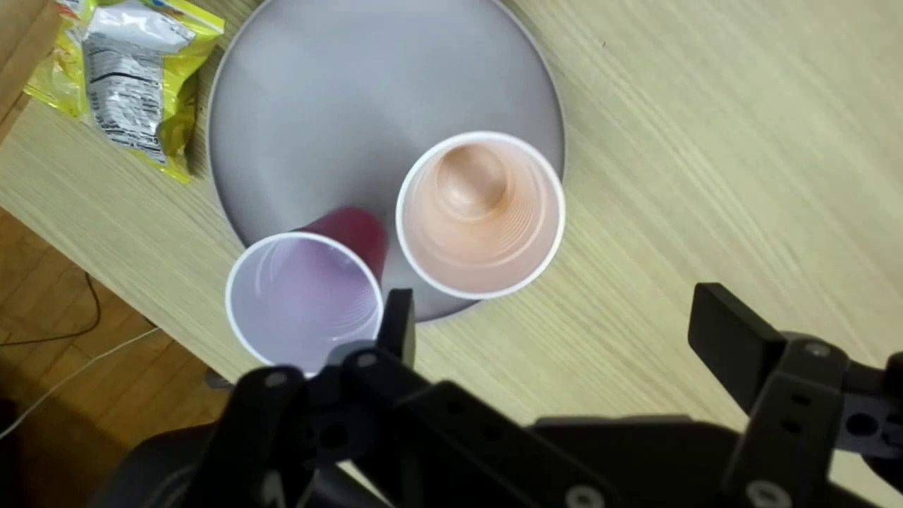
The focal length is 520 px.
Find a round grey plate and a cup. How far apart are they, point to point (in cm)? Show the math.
Round grey plate: pixel (355, 80), depth ≈ 37.6 cm
Cup: pixel (481, 198), depth ≈ 39.6 cm
Gap across the image ≈ 12.5 cm
Depth gap = 39.6 - 37.6 = 2.0 cm
Total distance = √(gap across the image² + depth gap²) = √(12.5² + 2.0²) = 12.7 cm
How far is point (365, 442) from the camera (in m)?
0.12
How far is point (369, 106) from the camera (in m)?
0.38
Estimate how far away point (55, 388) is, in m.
1.37
